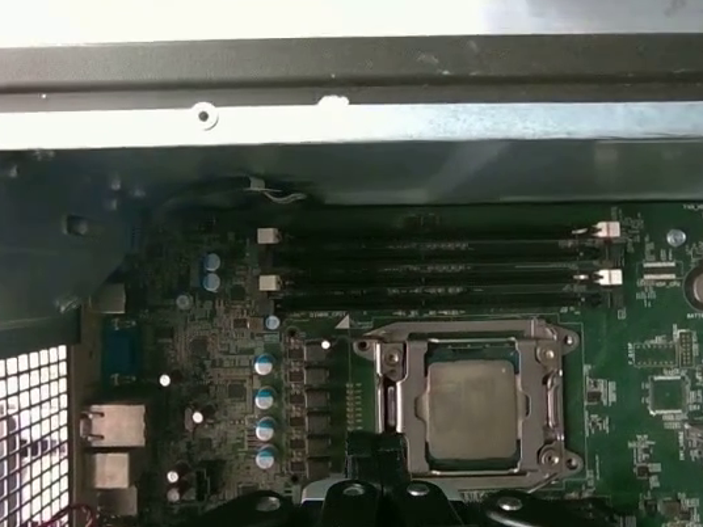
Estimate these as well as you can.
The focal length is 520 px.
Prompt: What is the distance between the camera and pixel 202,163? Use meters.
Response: roughly 0.164 m

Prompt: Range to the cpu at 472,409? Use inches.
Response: roughly 9.1 in

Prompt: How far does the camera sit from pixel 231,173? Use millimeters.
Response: roughly 180 mm

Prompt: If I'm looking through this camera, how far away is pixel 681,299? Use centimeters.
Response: roughly 24.2 cm

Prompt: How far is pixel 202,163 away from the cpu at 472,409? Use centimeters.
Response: roughly 15.4 cm

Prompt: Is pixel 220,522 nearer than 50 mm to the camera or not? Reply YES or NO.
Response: NO

